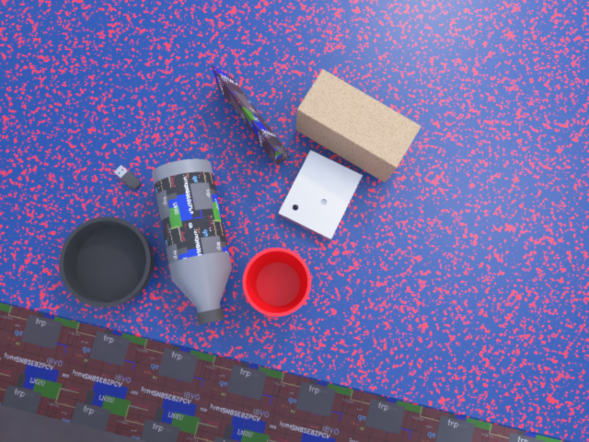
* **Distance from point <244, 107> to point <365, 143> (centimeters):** 14.5
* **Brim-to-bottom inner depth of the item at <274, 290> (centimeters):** 7.1
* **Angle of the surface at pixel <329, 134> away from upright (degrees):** 0
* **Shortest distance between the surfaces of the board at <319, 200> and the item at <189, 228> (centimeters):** 6.7
